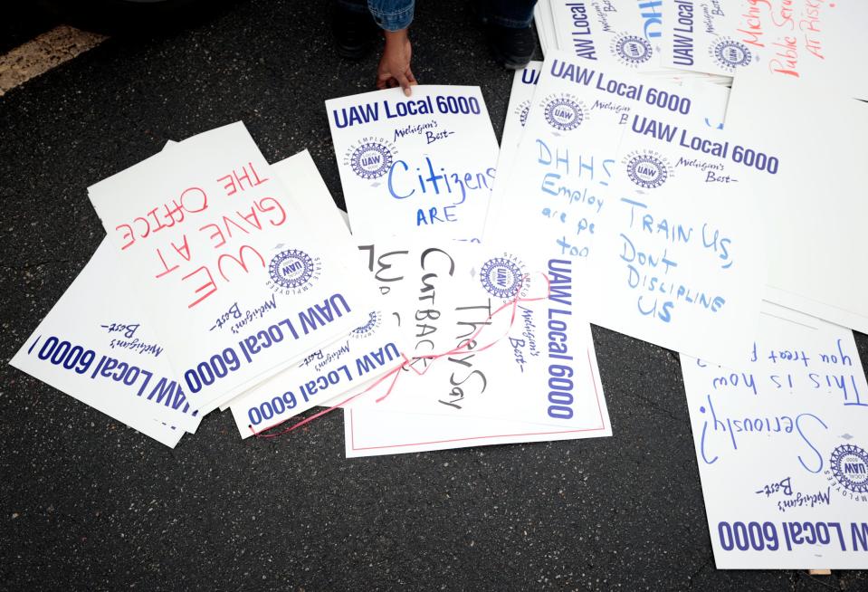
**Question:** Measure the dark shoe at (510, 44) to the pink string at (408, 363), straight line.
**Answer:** 83 cm

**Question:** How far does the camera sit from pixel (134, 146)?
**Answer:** 199 cm

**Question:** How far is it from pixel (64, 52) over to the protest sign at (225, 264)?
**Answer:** 68 cm

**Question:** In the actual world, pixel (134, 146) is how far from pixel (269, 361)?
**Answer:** 62 cm

